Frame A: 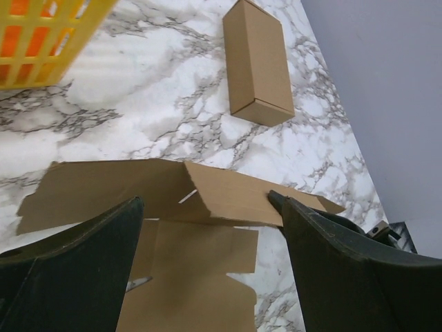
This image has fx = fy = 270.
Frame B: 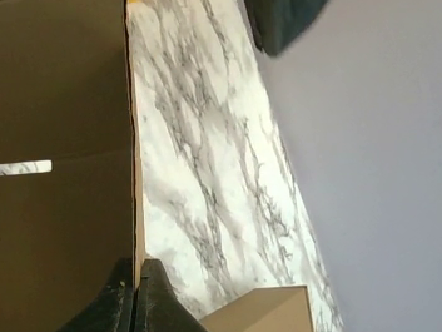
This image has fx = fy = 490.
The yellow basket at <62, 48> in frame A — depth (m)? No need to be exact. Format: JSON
{"estimate_m": 0.20}

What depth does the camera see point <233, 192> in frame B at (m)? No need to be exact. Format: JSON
{"estimate_m": 0.48}

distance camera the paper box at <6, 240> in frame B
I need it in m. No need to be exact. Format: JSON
{"estimate_m": 0.18}

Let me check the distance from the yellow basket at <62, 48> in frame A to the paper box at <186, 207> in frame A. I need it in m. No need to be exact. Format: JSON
{"estimate_m": 0.17}

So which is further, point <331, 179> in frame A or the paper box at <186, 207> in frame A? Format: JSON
{"estimate": "point <331, 179> in frame A"}

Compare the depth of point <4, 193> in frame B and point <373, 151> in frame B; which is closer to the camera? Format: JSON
{"estimate": "point <4, 193> in frame B"}

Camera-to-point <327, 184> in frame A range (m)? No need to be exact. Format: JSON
{"estimate_m": 0.53}

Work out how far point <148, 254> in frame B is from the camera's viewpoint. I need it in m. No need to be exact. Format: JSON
{"estimate_m": 0.35}

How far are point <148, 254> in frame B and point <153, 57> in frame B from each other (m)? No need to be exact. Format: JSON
{"estimate_m": 0.16}

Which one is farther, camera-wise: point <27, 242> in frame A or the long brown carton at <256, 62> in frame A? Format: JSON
{"estimate": "long brown carton at <256, 62> in frame A"}

